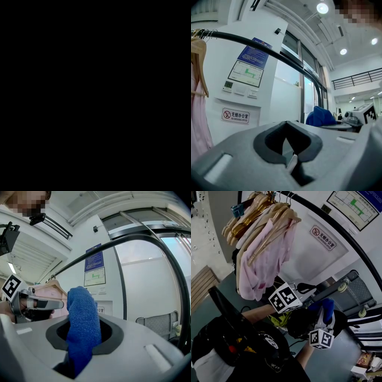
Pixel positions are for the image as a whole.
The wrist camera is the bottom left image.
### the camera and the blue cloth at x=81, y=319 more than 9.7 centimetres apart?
No.

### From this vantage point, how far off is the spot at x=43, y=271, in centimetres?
Its depth is about 208.5 centimetres.

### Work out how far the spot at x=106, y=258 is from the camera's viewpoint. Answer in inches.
It's 25.9 inches away.

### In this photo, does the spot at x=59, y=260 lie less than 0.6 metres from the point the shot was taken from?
No.

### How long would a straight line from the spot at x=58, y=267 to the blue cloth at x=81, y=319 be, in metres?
Estimated: 1.836 metres.

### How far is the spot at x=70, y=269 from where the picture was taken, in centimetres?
101.0 centimetres from the camera.

